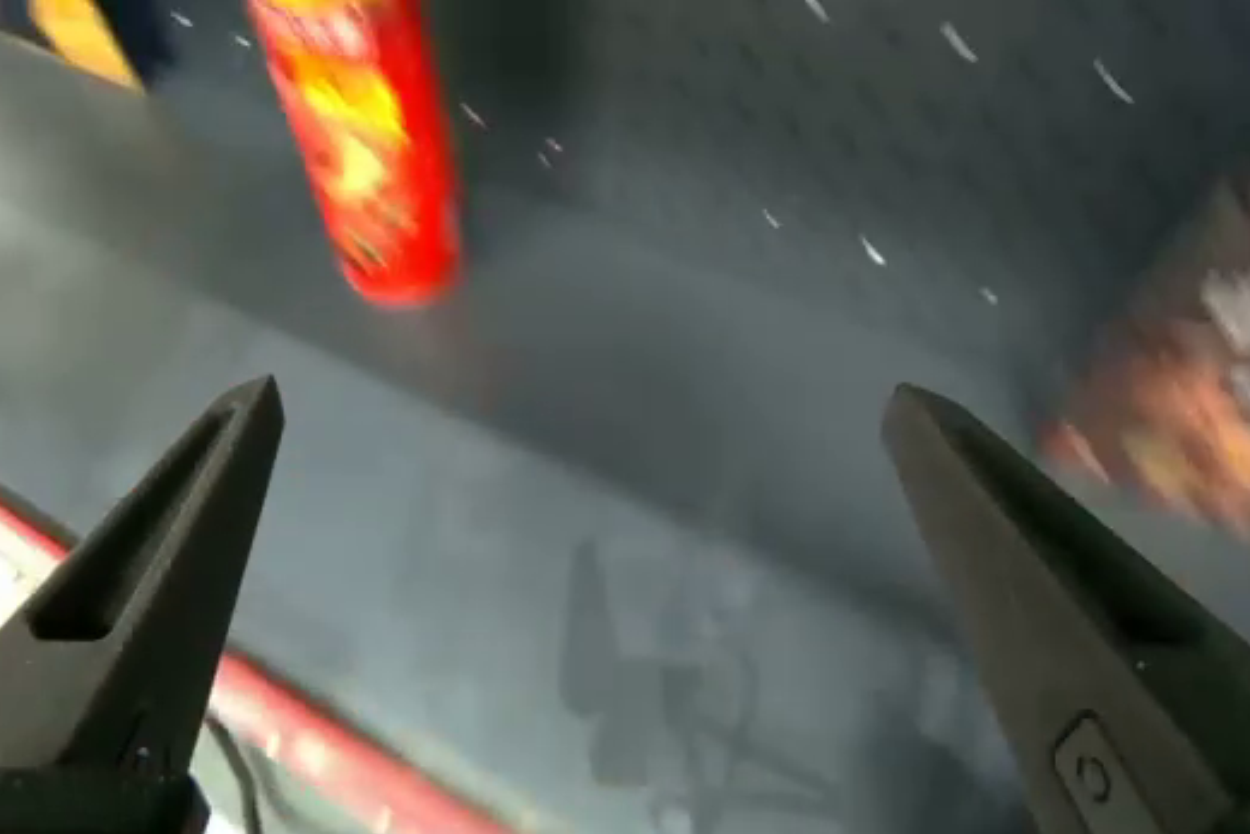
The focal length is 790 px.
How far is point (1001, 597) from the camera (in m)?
0.092
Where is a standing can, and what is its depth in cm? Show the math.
Position in the image: (354, 143)
Edges: (304, 158), (447, 124)
Span in pixels = √((447 - 304)² + (158 - 124)²) = 147 px
Actual span ≈ 6.8 cm
Distance from the camera = focal length × actual span / span in pixels = 790 × 6.8 / 147 = 36.5 cm
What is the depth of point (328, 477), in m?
0.393
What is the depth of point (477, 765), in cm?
32.2
